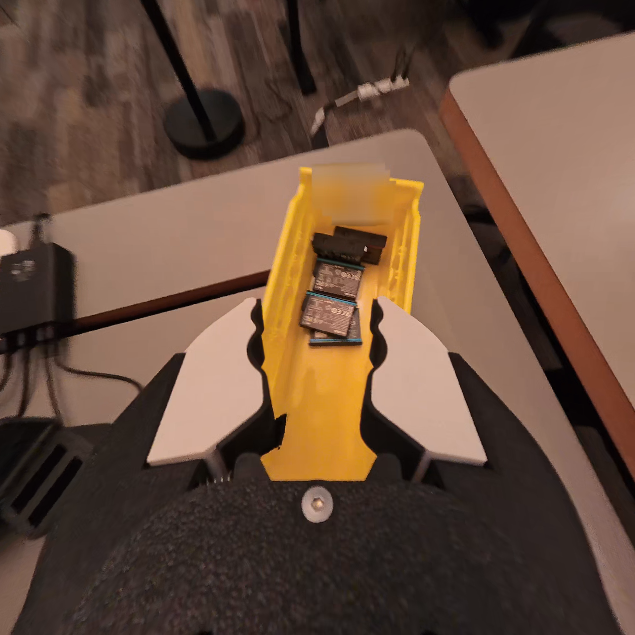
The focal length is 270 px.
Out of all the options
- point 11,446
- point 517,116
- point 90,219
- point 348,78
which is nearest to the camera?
point 11,446

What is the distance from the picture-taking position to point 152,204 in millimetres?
353

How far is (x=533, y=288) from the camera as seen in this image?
0.876 feet

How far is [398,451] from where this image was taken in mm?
67

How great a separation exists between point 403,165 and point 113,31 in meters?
2.355

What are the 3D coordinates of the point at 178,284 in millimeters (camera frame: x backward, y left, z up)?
(-319, 166, 39)

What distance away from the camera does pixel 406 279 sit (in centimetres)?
20.1

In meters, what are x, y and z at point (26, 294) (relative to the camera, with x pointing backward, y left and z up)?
(-0.294, 0.321, 0.026)

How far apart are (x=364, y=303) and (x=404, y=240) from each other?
0.087 meters

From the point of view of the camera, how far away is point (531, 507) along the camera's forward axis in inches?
2.07

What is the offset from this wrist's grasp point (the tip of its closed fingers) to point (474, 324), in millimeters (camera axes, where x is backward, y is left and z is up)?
(-144, -170, -17)

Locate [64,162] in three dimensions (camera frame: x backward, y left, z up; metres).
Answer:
(-1.303, 1.235, 0.756)

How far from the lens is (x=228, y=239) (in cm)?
33.3

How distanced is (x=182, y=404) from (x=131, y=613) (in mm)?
41

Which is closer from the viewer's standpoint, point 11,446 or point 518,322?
point 11,446

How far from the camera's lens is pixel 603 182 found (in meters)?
0.267

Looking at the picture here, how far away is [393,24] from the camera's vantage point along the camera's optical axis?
1.502 m

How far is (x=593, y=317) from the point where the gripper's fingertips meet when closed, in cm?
25.0

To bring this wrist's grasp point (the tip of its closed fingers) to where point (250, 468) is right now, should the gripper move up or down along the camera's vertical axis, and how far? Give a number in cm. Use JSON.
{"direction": "down", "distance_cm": 4.2}

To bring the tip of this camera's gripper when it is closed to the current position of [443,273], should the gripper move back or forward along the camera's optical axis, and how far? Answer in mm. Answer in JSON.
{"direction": "forward", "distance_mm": 164}

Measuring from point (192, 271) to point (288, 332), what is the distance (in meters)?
0.159

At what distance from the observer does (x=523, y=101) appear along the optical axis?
30.2 centimetres

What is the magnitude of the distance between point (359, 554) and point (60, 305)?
39.3cm

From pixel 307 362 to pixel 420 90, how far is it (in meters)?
1.691

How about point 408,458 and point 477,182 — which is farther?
point 477,182

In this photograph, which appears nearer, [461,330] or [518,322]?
[461,330]

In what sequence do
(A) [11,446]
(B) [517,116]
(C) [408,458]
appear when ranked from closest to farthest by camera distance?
(C) [408,458]
(A) [11,446]
(B) [517,116]
